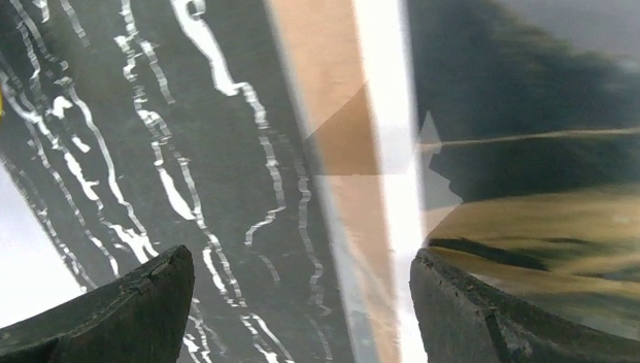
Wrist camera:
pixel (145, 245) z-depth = 24.0 cm
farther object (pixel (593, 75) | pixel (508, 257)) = pixel (508, 257)
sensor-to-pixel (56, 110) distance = 22.3 cm
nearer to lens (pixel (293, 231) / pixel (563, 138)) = pixel (563, 138)
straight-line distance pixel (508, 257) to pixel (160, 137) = 14.6 cm
